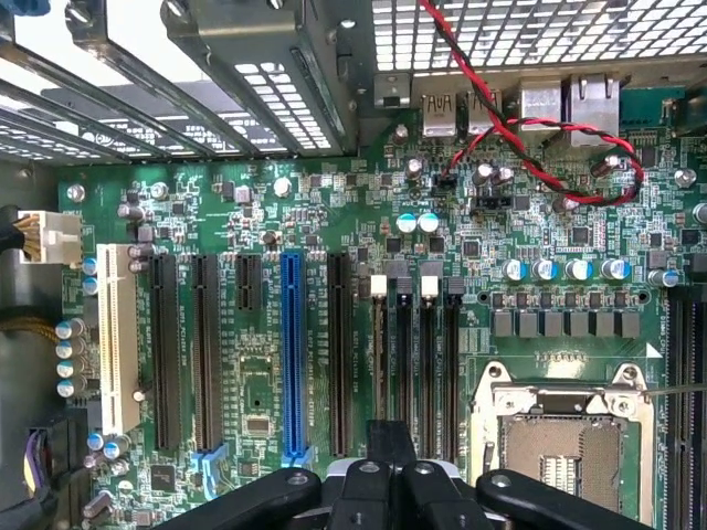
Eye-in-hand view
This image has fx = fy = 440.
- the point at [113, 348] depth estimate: 7.6 inches
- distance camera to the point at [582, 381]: 7.4 inches
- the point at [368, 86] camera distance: 6.6 inches
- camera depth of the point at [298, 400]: 7.6 inches
